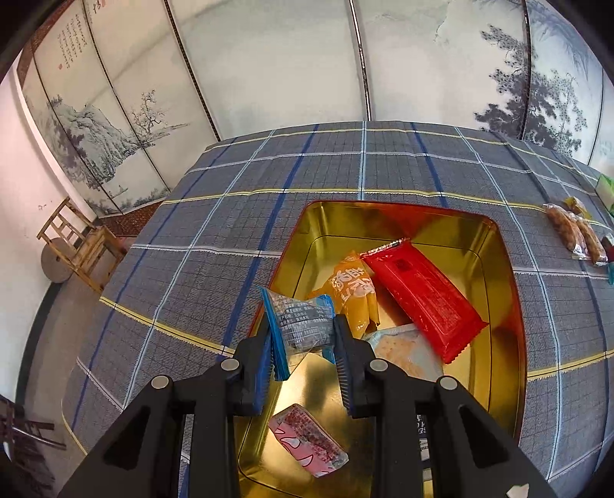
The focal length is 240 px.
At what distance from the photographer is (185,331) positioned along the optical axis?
208 mm

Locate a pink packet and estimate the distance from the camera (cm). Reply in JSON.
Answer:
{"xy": [307, 441], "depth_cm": 10.6}

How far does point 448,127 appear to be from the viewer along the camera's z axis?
38.2 cm

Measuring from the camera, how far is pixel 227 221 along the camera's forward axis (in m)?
0.300

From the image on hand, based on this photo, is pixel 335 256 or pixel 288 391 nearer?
pixel 288 391

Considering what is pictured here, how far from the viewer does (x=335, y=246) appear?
0.233 m

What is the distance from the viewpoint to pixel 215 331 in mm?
202

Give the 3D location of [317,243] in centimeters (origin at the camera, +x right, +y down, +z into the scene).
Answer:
(1.2, -1.7, 23.4)

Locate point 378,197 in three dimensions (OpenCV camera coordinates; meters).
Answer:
(0.089, -0.076, 0.272)

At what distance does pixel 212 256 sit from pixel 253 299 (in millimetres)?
89

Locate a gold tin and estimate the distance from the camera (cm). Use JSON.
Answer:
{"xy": [503, 307], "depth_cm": 12.9}

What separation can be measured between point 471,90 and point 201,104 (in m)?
0.813

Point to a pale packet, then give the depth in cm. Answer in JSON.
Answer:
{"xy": [403, 349], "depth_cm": 14.4}

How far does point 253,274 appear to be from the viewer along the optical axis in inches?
9.29

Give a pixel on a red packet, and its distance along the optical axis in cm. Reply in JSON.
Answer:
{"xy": [420, 299], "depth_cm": 15.3}

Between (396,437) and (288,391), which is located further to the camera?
(288,391)

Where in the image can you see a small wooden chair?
(77,245)

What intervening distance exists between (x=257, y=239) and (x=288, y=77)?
53.3 centimetres

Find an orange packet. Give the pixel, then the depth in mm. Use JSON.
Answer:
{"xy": [355, 291], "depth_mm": 157}

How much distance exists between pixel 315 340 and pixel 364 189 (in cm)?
23.5

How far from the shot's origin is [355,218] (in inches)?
8.34

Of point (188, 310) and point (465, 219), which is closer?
point (465, 219)

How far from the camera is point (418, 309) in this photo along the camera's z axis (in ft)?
0.487
